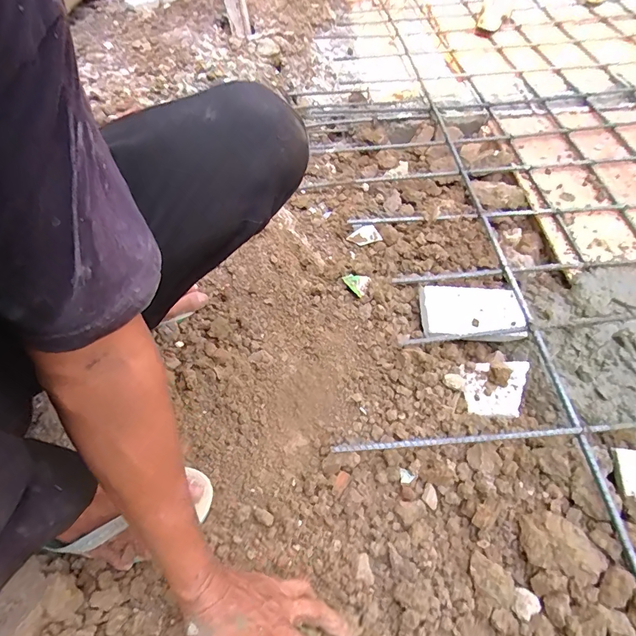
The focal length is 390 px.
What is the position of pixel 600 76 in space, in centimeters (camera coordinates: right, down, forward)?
(80.7, -69.1, 110.8)

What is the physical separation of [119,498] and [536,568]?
538 mm

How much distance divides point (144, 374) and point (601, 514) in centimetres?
65.4

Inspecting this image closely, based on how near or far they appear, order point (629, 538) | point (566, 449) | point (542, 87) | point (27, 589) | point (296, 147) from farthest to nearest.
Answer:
point (542, 87) → point (566, 449) → point (629, 538) → point (27, 589) → point (296, 147)

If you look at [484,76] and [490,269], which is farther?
[484,76]

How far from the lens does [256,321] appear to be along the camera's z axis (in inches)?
27.31

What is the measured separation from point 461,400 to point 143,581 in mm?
518

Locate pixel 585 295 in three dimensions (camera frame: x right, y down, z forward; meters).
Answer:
(0.511, -0.042, 0.741)

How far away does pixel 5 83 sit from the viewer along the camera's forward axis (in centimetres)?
16.7

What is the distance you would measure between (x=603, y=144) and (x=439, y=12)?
86.5 cm

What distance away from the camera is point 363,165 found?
1016mm

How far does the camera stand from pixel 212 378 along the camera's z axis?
0.599m

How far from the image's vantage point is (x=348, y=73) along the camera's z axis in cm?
127.6

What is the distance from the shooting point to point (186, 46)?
43.82 inches

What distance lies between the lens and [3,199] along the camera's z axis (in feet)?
0.625

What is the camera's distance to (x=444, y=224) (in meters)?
0.852

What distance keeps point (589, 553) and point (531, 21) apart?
1.504 meters

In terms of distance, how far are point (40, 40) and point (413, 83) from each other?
1156 mm

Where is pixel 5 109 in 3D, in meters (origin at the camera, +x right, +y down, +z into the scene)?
(-0.137, -0.091, 0.170)

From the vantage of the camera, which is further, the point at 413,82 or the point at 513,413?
the point at 413,82

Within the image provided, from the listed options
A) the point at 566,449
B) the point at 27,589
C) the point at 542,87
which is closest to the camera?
the point at 27,589

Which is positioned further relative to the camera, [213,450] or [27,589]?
[213,450]

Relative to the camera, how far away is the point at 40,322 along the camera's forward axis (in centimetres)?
23.6
